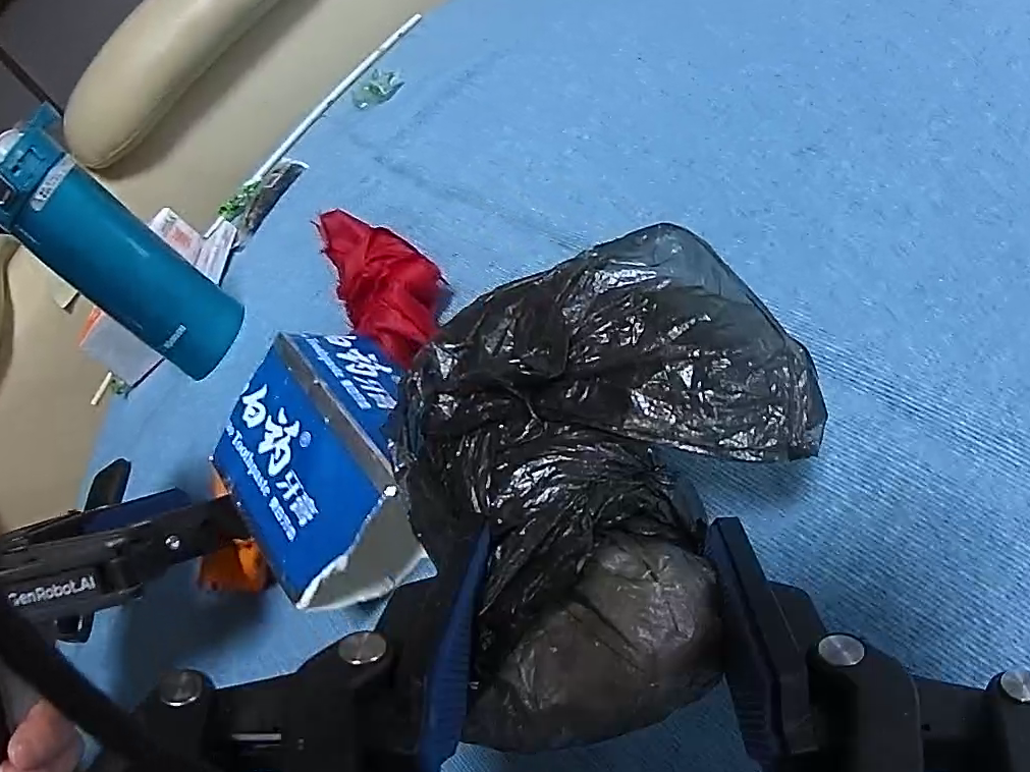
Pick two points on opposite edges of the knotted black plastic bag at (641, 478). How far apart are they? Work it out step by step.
Real size ≈ 8.5 cm
Endpoints: (417, 535), (821, 433)
Size in the image = sqrt((821 - 417)^2 + (535 - 433)^2) = 417 px
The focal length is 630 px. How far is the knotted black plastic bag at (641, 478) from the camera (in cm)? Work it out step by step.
Depth = focal length * real size / size in the image = 630 * 8.5 / 417 = 12.8 cm
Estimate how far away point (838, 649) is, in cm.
7.3
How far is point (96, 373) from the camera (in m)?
0.628
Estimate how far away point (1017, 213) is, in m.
0.157
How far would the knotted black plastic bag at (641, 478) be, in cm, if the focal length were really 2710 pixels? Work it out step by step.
Depth = focal length * real size / size in the image = 2710 * 8.5 / 417 = 55.2 cm
